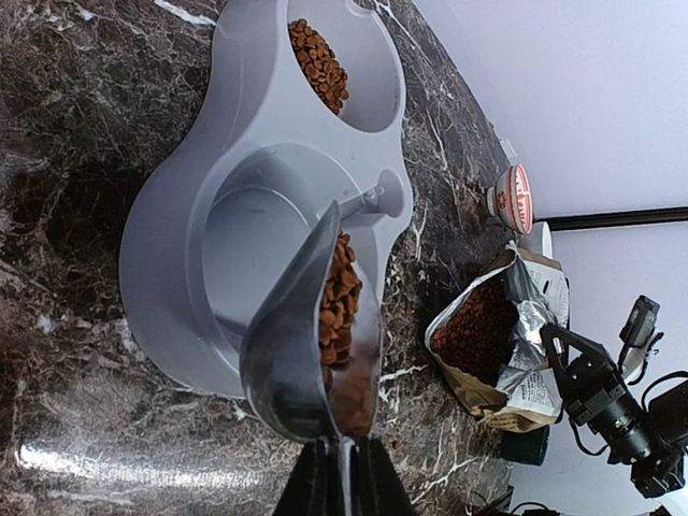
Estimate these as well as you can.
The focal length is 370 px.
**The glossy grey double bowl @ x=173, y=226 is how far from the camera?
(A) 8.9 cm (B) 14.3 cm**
(B)

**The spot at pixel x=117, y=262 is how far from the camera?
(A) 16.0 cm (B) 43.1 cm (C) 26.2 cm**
(A)

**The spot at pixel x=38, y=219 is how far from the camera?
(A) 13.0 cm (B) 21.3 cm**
(A)

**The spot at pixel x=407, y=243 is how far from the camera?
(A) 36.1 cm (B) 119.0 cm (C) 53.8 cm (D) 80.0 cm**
(A)

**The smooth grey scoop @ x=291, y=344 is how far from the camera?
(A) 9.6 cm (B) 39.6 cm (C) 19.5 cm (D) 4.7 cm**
(A)

